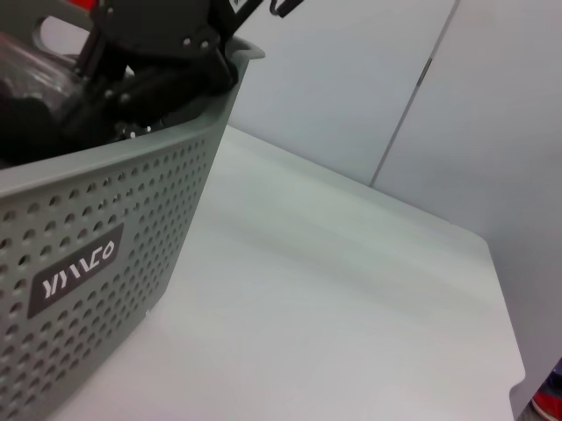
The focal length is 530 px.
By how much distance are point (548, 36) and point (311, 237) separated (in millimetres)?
417

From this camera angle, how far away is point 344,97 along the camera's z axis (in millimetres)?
804

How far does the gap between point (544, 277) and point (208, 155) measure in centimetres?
65.9

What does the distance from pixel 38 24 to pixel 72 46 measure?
246 mm

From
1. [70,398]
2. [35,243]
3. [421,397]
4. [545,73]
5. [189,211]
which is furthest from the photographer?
[545,73]

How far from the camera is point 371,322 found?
1.544 feet

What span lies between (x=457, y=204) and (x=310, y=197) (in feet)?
0.82

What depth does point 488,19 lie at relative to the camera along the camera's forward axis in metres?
0.71

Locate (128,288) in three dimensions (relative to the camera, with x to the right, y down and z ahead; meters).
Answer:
(-0.078, 0.040, 0.287)

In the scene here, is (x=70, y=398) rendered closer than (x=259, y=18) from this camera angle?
Yes

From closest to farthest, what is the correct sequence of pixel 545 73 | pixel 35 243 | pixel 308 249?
pixel 35 243
pixel 308 249
pixel 545 73

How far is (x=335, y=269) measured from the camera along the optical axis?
53.7 centimetres

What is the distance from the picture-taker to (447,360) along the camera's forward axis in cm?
46.1

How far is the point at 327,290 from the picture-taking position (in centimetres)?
49.3

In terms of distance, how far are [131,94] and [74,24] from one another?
0.15 meters

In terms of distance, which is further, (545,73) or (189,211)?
(545,73)

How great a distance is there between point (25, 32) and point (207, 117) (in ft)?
0.66

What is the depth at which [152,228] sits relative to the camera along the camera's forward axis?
11.09 inches

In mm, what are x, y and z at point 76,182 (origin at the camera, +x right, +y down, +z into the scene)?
(-71, -11, 191)

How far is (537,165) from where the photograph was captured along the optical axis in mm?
751

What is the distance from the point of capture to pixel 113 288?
0.27 m

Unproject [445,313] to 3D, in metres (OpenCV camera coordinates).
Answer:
(0.170, 0.100, 0.538)

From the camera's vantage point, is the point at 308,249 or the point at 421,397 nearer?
the point at 421,397
